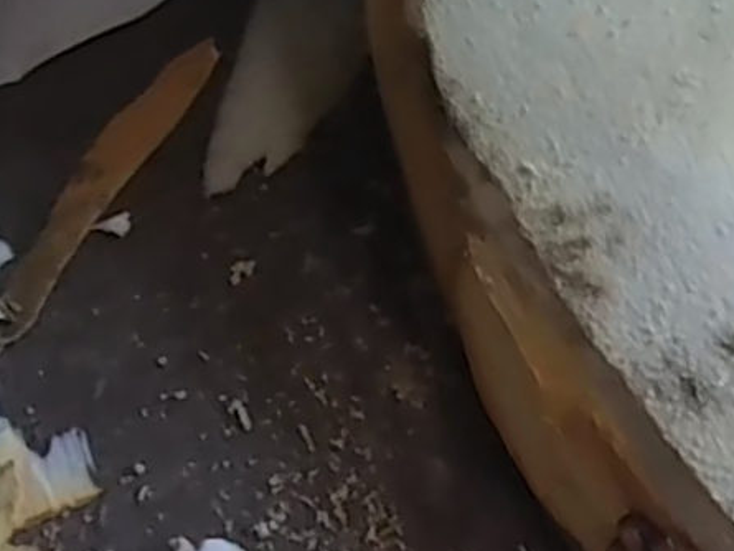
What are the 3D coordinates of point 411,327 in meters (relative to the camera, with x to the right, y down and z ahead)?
(0.025, 0.029, 0.555)

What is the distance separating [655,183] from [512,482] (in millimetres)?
176

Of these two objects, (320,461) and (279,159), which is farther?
(279,159)

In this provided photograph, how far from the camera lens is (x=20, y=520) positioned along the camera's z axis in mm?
533

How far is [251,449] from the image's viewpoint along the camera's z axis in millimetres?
541

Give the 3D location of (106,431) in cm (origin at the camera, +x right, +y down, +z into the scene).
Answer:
(-14.5, 8.7, 55.1)

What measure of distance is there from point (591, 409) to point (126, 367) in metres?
0.266

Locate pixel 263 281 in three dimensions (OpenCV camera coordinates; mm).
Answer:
(-60, 3, 571)

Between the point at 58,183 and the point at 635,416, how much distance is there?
378 millimetres

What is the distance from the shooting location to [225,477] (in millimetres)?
537

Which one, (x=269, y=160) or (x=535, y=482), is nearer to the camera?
(x=535, y=482)

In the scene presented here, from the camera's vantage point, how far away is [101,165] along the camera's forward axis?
0.608 meters

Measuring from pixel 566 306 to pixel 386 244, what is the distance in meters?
0.151

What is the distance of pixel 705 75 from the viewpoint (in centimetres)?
46.1

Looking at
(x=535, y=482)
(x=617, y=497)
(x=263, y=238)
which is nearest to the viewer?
(x=617, y=497)

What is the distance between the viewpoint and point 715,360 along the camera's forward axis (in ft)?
1.411

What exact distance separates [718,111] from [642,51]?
0.045 meters

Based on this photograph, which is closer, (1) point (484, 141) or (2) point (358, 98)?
(1) point (484, 141)

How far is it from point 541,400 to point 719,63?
0.591ft

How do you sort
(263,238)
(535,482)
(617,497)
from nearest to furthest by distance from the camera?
(617,497) → (535,482) → (263,238)

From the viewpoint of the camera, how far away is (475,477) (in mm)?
525

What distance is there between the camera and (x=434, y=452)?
532mm

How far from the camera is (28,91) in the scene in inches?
25.00
